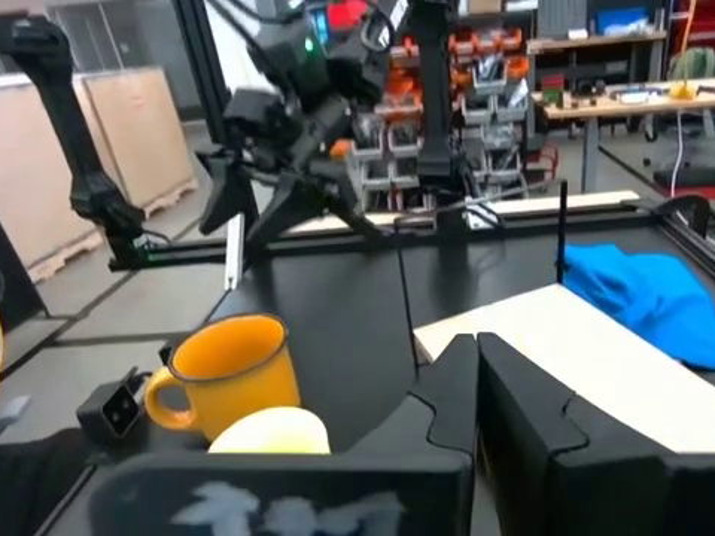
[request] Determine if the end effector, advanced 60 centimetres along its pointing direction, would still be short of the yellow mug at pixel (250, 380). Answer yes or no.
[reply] No
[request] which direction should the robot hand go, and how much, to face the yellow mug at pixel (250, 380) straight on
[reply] Left 17.0 centimetres, down 18.6 centimetres
